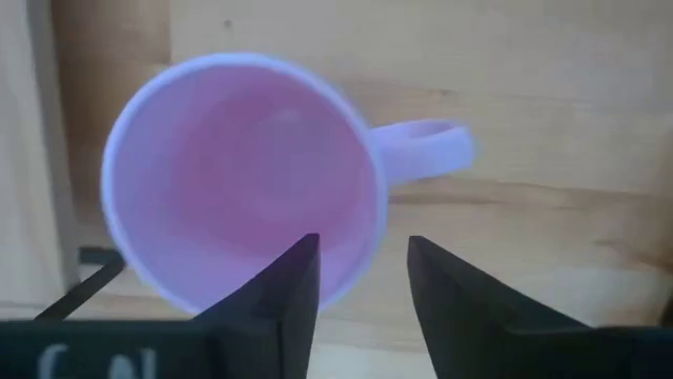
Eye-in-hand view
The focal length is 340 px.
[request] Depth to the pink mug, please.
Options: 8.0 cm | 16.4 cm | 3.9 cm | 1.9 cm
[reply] 16.4 cm
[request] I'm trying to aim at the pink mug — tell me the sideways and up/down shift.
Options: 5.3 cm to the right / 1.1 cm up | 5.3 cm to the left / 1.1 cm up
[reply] 5.3 cm to the left / 1.1 cm up
